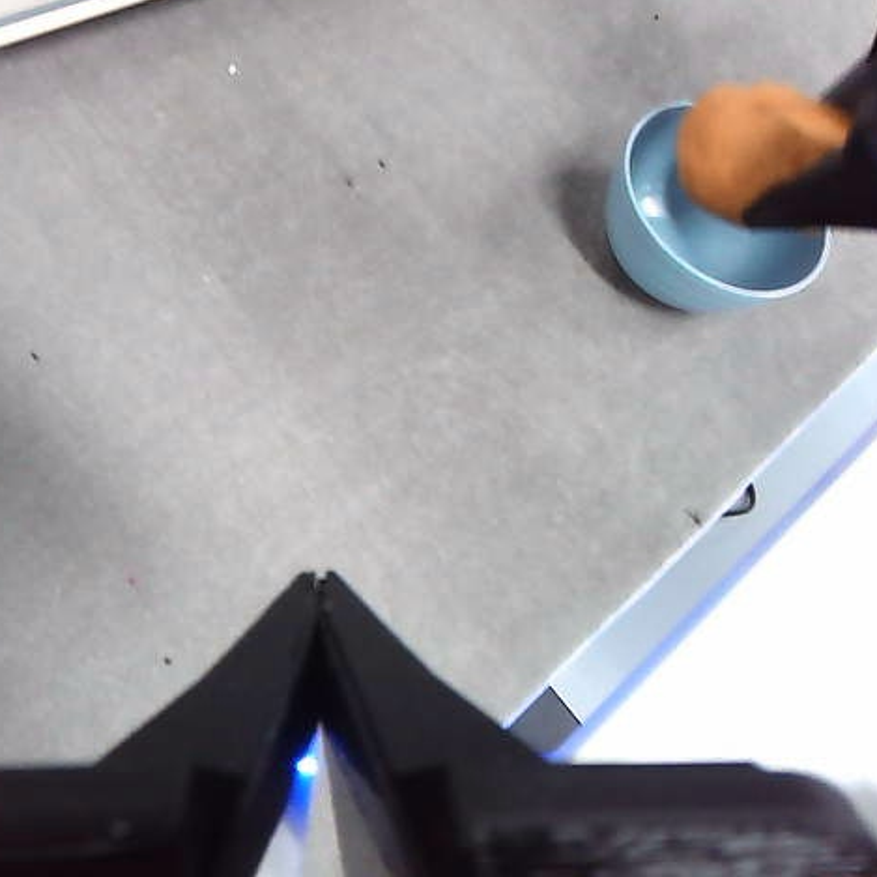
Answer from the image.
Operator: The potato seen at column 747, row 144 closer than 30 inches to the fingertips?
Robot: Yes
Operator: Figure out the distance from the fingertips to the bowl seen at column 677, row 262. Report lengths in inches.
Robot: 15 inches
